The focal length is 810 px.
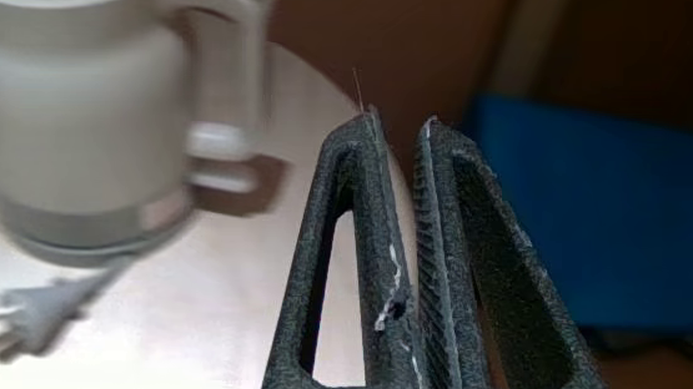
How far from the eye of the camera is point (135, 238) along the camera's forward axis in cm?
50.5

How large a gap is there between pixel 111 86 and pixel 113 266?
0.13 meters

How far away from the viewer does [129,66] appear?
1.392 ft

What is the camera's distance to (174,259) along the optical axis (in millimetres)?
520

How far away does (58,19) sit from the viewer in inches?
15.43

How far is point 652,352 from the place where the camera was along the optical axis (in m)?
0.86

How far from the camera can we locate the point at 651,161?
883 mm

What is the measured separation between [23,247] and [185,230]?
10.4 cm

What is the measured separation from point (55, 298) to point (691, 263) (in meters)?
0.67

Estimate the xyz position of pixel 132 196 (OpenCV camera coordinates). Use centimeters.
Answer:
(-12.8, 0.1, 47.9)

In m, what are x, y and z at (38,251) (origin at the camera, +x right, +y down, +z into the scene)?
(-0.196, 0.036, 0.509)

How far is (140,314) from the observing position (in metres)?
0.49

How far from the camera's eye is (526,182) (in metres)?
0.84

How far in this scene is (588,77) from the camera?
3.109 ft

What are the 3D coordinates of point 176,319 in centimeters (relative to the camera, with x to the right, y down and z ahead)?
(-10.3, 7.6, 48.8)

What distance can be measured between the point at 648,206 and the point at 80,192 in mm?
624

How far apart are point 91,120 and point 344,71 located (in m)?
0.53
